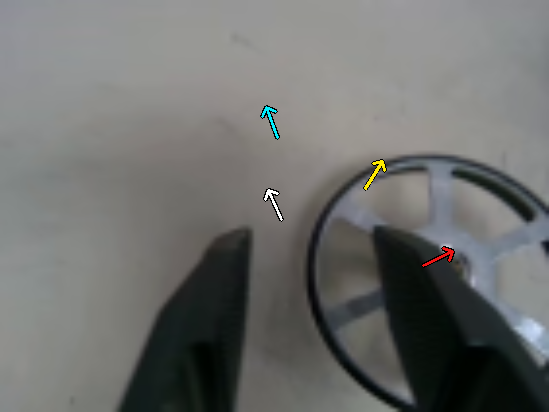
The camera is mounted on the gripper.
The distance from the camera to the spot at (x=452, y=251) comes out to 11.5cm.
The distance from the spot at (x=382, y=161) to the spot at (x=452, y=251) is 4.5cm.
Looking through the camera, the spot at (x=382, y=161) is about 13.9cm away.
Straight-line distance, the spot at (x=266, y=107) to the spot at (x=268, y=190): 4.2cm.
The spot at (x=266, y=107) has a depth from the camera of 15.2cm.
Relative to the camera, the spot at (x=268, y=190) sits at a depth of 13.6cm.
